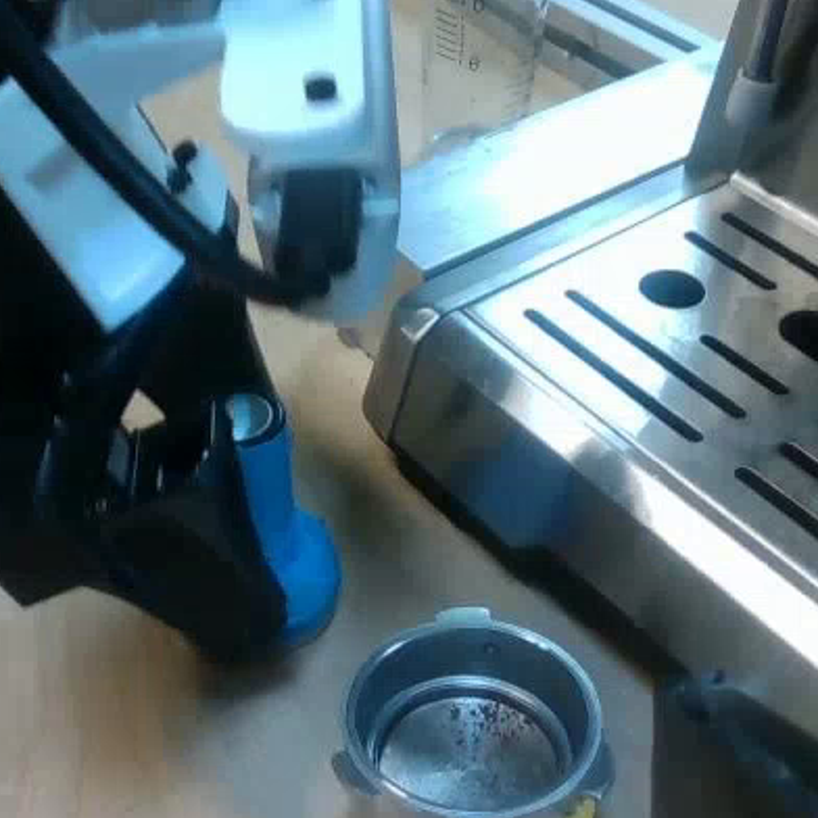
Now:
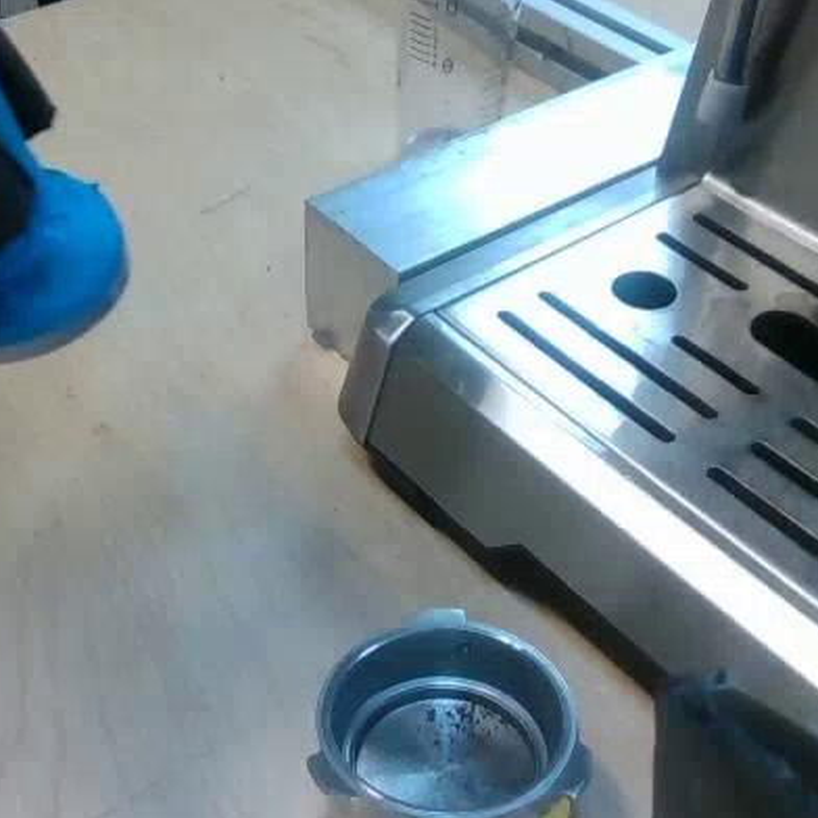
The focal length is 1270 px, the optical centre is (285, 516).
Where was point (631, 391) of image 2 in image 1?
[658, 390]
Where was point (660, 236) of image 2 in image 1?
[688, 235]
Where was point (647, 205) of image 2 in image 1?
[675, 203]
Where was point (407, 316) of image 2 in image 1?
[433, 314]
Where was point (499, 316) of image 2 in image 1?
[525, 314]
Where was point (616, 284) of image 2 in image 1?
[643, 283]
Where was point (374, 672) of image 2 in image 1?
[399, 671]
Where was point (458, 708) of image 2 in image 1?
[482, 707]
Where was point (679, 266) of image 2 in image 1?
[706, 265]
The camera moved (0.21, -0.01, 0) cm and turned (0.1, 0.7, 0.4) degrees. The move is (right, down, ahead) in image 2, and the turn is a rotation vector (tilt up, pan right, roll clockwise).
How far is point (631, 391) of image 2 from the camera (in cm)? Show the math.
Match in image 1: (658, 390)
Lens distortion: small
With the camera's turn undone = (658, 390) rotated by (-0.1, -0.7, -0.4) degrees = (640, 390)
Disparity in x = 640 - 631 = 9 px, too small to triangulate
Depth: about 34.1 cm
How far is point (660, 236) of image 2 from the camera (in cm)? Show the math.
Match in image 1: (688, 235)
Lens distortion: small
With the camera's turn undone = (688, 235) rotated by (-0.1, -0.7, -0.4) degrees = (669, 236)
Disparity in x = 669 - 660 = 9 px, too small to triangulate
Depth: about 38.8 cm
